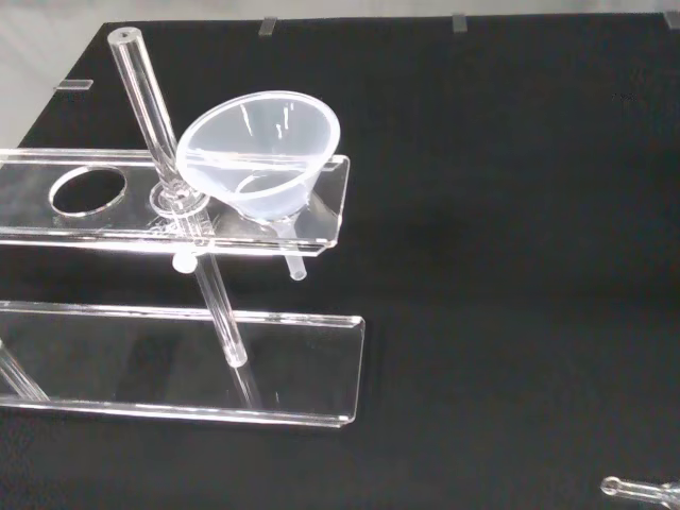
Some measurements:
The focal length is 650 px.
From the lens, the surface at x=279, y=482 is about 45 cm away.
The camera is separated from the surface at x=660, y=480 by 44 cm.
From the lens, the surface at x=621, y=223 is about 60 cm away.
